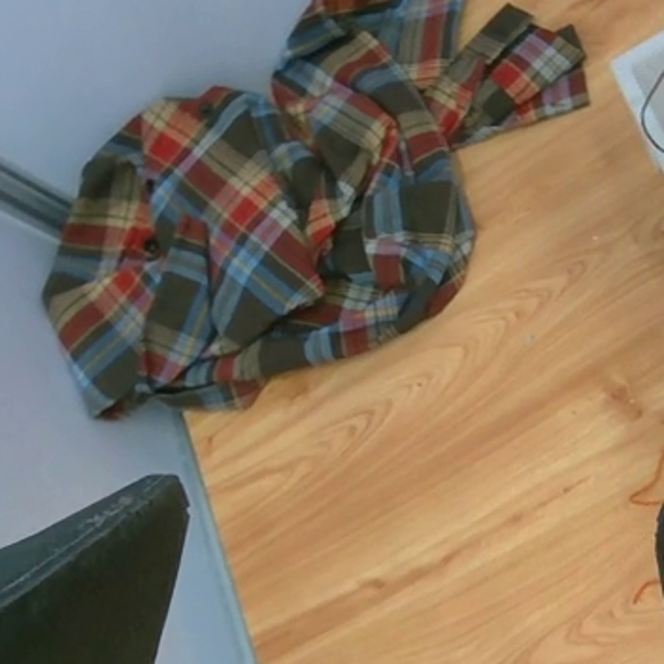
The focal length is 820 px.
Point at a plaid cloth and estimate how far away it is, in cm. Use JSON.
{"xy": [265, 246], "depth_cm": 61.6}
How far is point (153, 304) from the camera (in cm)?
63.7
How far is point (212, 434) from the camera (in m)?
0.668
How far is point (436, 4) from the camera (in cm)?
66.1
